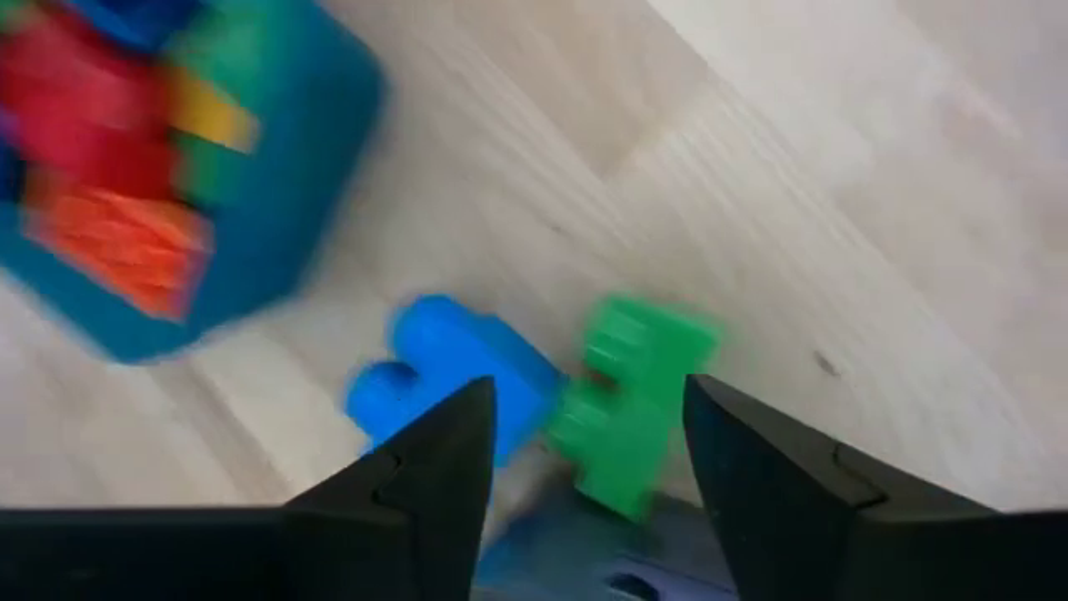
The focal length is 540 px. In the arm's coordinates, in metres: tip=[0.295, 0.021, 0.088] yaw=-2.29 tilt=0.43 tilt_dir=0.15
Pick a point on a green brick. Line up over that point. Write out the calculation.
Green brick: pixel (631, 401)
Spot straight below the gripper: (636, 348)
Offset right in the picture ≈ -0.001 m
Offset up in the picture ≈ -0.017 m
Picture right, in the arm's axes = (cos(yaw), sin(yaw)) = (cos(-2.29), sin(-2.29)) = (-0.659, -0.752)
Picture up, in the arm's axes = (-sin(yaw), cos(yaw)) = (0.752, -0.659)
Move = offset right × picture right + offset up × picture up = -0.001 × (-0.659, -0.752) + (-0.017) × (0.752, -0.659) = (-0.012, 0.012) m
Goal = tip + move = (0.295, 0.021) + (-0.012, 0.012) = (0.283, 0.033) m
Distance to move = √((-0.012)² + 0.012²) = 0.017 m
Lined up before the move (within 0.02 m)? 0.017 < 0.02, so yes
